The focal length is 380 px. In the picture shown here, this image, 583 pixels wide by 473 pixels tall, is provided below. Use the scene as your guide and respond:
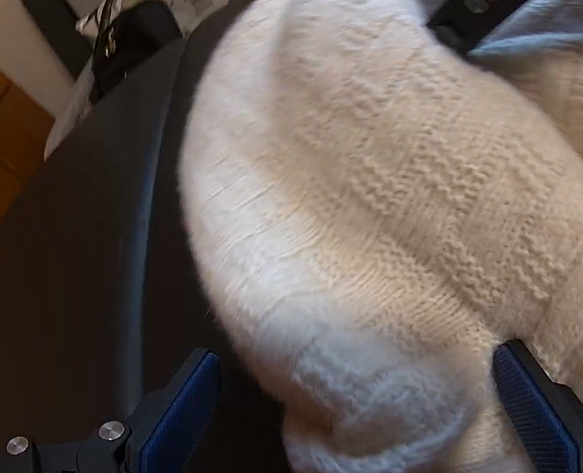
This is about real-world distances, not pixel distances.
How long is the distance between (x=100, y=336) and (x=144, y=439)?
9.03 inches

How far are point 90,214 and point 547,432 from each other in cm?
39.5

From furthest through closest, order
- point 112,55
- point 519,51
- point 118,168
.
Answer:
point 112,55
point 118,168
point 519,51

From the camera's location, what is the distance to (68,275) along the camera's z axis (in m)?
0.331

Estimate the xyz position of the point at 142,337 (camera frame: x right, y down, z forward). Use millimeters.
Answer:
(-102, 66, 236)

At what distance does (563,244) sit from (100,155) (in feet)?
1.483

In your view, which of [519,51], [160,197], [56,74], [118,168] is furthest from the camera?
[56,74]

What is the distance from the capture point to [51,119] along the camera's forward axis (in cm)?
130.3

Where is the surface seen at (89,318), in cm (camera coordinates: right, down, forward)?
(-17.2, 6.6, 28.0)

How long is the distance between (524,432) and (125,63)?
3.058ft

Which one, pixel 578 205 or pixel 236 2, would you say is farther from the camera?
pixel 236 2

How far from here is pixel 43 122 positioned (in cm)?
125.6

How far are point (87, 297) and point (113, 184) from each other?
4.54 inches

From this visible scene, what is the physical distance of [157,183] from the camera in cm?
30.0

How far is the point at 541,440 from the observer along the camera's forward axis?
6.3 centimetres

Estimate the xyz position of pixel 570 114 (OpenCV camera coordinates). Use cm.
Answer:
(9.0, -4.2, 9.5)

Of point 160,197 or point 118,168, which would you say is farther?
point 118,168

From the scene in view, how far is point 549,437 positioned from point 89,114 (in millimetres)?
644

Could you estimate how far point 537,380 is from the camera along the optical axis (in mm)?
72

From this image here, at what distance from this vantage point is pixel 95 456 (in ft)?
0.202

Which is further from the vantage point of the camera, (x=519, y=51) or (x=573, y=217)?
(x=519, y=51)

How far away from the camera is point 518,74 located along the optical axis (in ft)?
0.337

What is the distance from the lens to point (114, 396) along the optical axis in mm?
230
